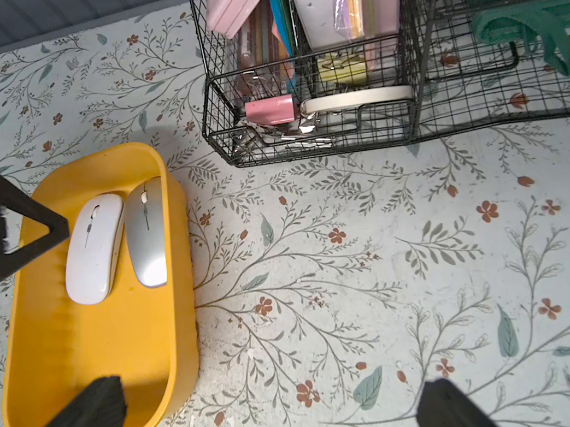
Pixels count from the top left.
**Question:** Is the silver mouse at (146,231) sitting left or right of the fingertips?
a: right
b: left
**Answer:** b

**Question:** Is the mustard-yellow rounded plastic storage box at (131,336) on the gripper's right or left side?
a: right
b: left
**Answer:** b

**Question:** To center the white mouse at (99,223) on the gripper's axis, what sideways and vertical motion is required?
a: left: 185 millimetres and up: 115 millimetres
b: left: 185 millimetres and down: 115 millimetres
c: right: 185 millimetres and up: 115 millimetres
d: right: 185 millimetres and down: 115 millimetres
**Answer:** b

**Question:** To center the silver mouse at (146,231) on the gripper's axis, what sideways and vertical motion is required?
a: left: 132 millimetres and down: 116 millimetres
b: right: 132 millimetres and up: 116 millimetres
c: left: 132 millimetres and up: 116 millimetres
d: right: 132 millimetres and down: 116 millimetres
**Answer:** a

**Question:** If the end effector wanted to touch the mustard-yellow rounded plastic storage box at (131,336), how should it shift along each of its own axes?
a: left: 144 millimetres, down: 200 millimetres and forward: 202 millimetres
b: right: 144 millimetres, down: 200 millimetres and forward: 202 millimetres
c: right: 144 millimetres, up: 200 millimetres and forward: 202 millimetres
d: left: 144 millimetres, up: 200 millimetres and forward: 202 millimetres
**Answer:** a

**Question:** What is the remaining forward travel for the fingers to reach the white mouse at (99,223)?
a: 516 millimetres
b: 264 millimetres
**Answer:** b

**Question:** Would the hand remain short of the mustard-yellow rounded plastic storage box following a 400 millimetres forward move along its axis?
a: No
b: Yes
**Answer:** a

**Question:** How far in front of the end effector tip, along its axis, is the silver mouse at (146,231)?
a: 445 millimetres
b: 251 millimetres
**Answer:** b

